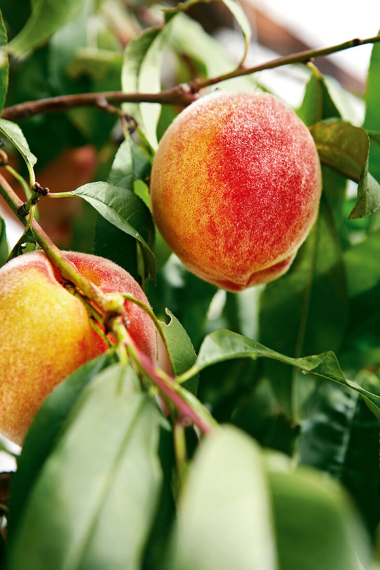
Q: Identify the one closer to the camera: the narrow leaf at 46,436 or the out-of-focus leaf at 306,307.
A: The narrow leaf
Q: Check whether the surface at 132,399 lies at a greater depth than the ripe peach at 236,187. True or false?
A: False
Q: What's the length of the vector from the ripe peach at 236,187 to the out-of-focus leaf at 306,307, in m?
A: 0.11 m
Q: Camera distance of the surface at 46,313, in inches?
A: 10 in
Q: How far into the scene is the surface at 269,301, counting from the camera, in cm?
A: 37 cm
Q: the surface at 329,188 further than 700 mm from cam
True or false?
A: False
